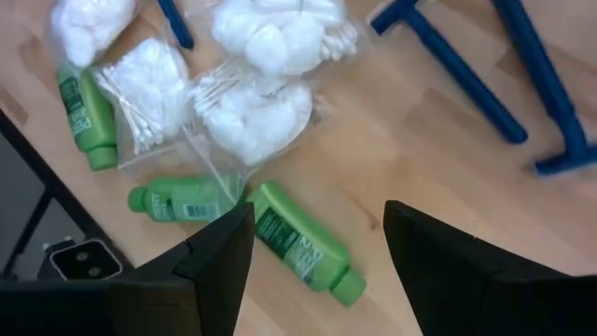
how much further forward from the gripper tips to the cotton swabs at pixel (147, 84)
A) 3.6 inches B) 9.9 inches C) 6.0 inches
C) 6.0 inches

The cotton swabs at pixel (147, 84), left of the hand or right of it?
A) right B) left
B) left

How much up or down, in end-effector terms, separates the jaws' aim from the cotton swabs at pixel (147, 84)?
A) down by 1.3 inches B) up by 1.3 inches
B) up by 1.3 inches

